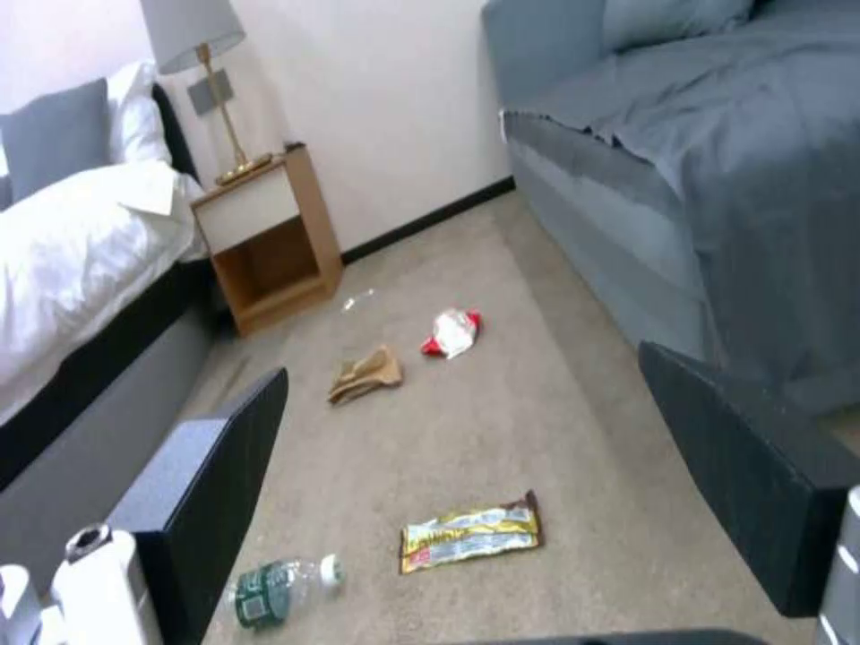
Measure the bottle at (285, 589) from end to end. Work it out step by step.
Real size ≈ 15.8 cm
Endpoints: (233, 609), (341, 568)
Size in the image = √((341 − 233)² + (609 − 568)²) = 116 px
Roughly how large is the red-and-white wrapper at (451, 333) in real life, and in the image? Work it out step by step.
Real size ≈ 10.0 cm
Endpoints: (434, 324), (473, 344)
Size in the image = √((473 − 434)² + (344 − 324)²) = 44 px
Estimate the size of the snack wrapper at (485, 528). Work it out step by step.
Real size ≈ 19.7 cm
Endpoints: (402, 546), (538, 518)
Size in the image = √((538 − 402)² + (546 − 518)²) = 139 px
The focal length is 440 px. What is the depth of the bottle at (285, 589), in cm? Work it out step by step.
Distance = focal length × real size / size in the image = 440 × 15.8 / 116 = 59.9 cm
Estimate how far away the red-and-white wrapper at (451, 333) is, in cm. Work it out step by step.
Distance = focal length × real size / size in the image = 440 × 10.0 / 44 = 100.0 cm
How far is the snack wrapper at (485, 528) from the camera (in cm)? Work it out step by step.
Distance = focal length × real size / size in the image = 440 × 19.7 / 139 = 62.4 cm
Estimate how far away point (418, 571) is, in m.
0.613
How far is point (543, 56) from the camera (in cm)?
163.9
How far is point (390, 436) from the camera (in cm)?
88.7
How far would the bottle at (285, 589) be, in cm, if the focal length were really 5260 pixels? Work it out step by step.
Distance = focal length × real size / size in the image = 5260 × 15.8 / 116 = 716.4 cm
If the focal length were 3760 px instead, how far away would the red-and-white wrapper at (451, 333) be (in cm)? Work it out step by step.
Distance = focal length × real size / size in the image = 3760 × 10.0 / 44 = 854.5 cm
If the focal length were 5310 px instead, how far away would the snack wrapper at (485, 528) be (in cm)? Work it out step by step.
Distance = focal length × real size / size in the image = 5310 × 19.7 / 139 = 752.6 cm
